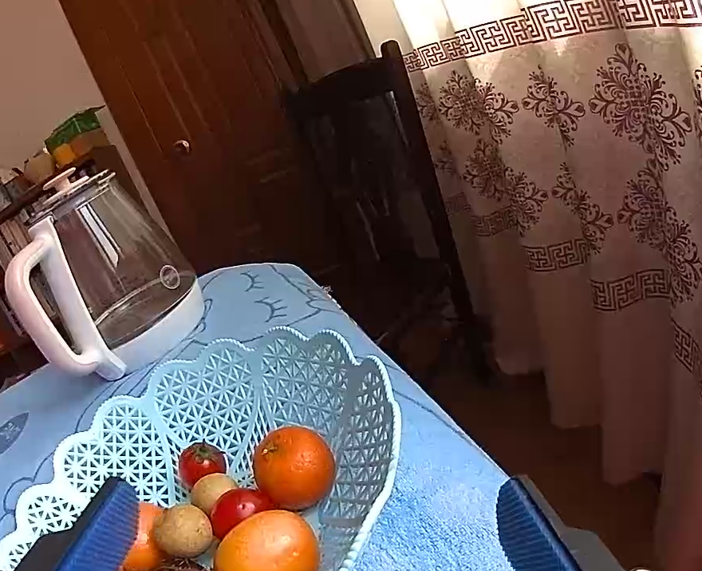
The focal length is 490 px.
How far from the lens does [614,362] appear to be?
2.326 feet

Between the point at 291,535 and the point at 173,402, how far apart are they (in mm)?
146

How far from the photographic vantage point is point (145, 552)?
7.36 inches

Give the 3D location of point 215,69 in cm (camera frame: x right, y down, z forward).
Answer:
(-53.4, -90.7, 183.6)

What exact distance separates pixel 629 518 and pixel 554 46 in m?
0.786

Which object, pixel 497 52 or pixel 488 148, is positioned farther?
pixel 488 148

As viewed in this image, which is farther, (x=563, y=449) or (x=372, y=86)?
(x=372, y=86)

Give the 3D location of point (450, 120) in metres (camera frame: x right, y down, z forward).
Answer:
(0.217, -0.361, 1.013)

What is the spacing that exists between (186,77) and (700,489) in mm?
2076

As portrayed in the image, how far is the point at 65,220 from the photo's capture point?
0.408 metres

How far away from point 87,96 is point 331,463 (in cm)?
207.1

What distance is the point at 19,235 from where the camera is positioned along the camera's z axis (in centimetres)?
171.9

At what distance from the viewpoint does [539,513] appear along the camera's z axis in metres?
0.088

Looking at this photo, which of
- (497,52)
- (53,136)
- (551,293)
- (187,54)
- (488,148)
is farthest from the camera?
(187,54)

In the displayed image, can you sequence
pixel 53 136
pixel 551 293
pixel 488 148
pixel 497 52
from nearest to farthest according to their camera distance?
pixel 497 52 < pixel 551 293 < pixel 488 148 < pixel 53 136

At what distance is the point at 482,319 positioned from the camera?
127.8cm

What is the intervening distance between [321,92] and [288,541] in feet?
3.968

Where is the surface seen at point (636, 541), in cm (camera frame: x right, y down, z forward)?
(51.9, 42.8, 67.4)

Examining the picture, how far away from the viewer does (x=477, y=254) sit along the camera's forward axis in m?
1.198

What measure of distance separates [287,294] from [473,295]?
0.896 meters

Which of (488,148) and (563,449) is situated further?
(488,148)

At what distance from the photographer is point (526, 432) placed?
3.361 ft

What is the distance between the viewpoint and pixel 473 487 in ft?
0.653
